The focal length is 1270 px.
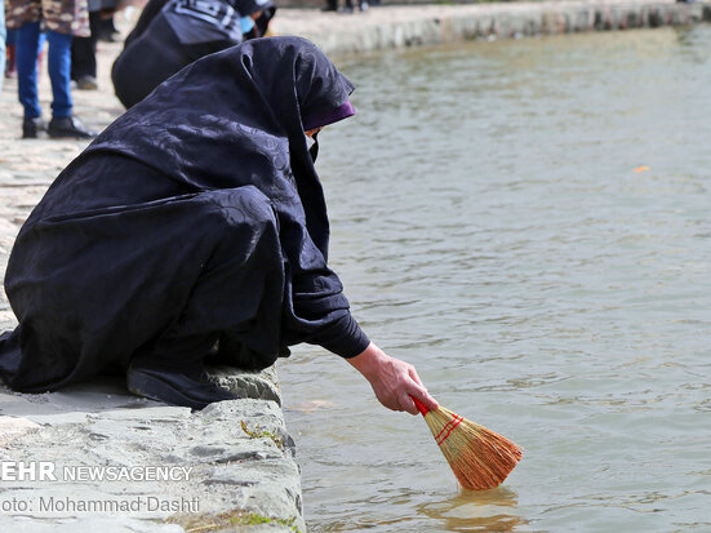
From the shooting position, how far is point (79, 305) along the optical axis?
126 inches

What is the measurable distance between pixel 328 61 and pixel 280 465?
120 centimetres

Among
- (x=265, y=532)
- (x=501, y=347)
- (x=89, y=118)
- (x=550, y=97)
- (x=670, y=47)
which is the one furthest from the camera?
(x=670, y=47)

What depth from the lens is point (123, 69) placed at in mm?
5934

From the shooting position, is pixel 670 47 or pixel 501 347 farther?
pixel 670 47

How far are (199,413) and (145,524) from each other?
71 cm

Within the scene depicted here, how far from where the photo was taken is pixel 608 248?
6.25 metres

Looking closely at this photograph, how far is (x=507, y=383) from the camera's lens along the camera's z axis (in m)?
4.40

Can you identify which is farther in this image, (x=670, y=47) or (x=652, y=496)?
(x=670, y=47)

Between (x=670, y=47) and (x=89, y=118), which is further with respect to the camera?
(x=670, y=47)

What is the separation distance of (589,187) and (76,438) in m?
5.43

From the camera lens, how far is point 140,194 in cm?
322

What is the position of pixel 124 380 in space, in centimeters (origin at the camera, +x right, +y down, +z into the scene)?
(-62, 31, 342)

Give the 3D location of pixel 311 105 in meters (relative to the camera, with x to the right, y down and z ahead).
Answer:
(-0.12, -0.44, 3.46)

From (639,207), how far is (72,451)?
16.2ft

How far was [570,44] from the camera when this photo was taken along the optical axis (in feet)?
59.6

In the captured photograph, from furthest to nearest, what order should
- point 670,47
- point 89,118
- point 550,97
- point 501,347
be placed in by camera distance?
point 670,47 > point 550,97 > point 89,118 > point 501,347

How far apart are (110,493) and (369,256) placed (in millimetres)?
3950

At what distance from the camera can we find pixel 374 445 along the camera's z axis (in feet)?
12.8

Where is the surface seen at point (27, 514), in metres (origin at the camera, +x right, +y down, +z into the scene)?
(-0.64, 0.49, 2.49)

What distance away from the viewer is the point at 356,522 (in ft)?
11.0

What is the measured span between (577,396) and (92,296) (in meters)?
1.79

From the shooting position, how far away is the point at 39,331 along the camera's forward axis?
10.8 ft
